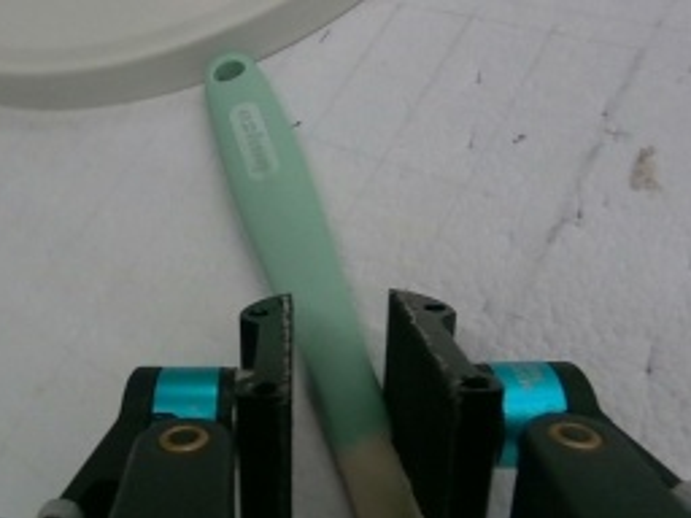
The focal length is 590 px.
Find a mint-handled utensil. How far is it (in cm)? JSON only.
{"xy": [265, 168], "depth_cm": 13.2}
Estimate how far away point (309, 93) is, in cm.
14.6
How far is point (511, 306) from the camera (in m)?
0.11
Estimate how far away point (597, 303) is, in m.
0.11
